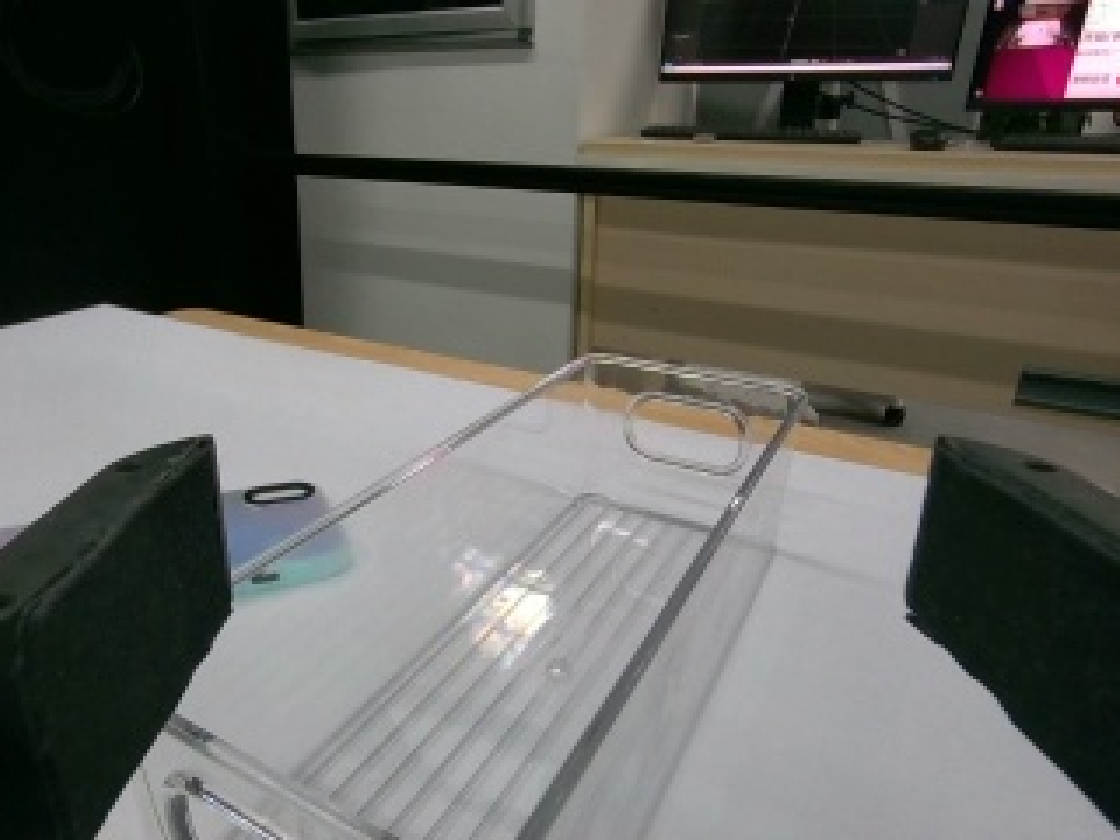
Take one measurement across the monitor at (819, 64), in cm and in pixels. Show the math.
Real span ~ 56.4 cm
Endpoints: (663, 64), (953, 64)
Span in the image = 953 - 663 = 290 px
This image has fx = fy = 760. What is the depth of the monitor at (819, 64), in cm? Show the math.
Distance = focal length * real span / span in the image = 760 * 56.4 / 290 = 147.8 cm
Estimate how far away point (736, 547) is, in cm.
22.5
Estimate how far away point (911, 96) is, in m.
1.81
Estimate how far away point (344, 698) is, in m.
0.23
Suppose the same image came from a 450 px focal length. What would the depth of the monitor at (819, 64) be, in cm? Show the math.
Distance = focal length * real span / span in the image = 450 * 56.4 / 290 = 87.5 cm
